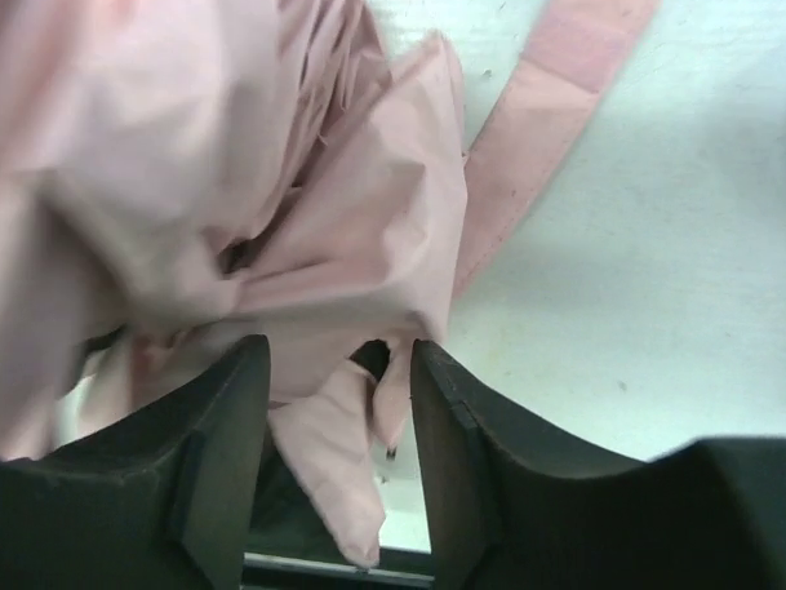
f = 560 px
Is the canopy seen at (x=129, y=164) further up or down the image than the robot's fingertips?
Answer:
up
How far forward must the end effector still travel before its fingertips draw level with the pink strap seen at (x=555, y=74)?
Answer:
around 9.2 centimetres
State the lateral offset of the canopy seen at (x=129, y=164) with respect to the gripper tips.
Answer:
left: 3.7 centimetres
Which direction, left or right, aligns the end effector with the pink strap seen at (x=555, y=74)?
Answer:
right
